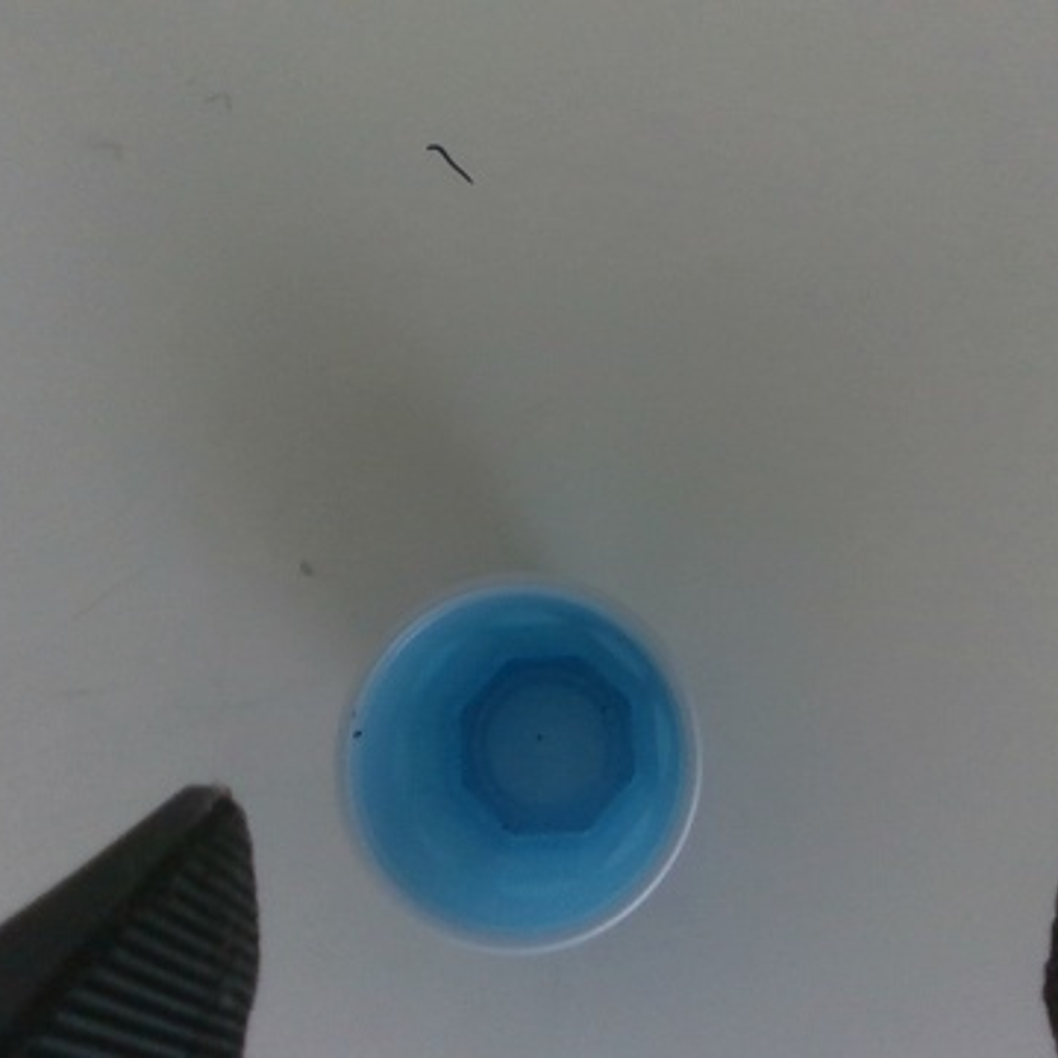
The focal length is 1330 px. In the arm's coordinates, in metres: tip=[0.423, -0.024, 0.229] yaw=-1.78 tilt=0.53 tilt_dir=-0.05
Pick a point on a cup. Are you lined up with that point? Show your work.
Cup: at (521, 756)
Going straight down, the gripper lands at: (694, 799)
Error right in the picture ≈ -0.044 m
Error up in the picture ≈ 0.010 m
Picture right, in the arm's axes = (cos(yaw), sin(yaw)) = (cos(-1.78), sin(-1.78)) = (-0.208, -0.978)
Picture up, in the arm's axes = (-sin(yaw), cos(yaw)) = (0.978, -0.208)
Move = error right × picture right + error up × picture up = -0.044 × (-0.208, -0.978) + 0.010 × (0.978, -0.208) = (0.019, 0.041) m
Target = tip + move = (0.423, -0.024) + (0.019, 0.041) = (0.442, 0.017) m
Length of the move = √(0.019² + 0.041²) = 0.045 m
Lined up (within 0.02 m)? 0.045 ≥ 0.02, so no
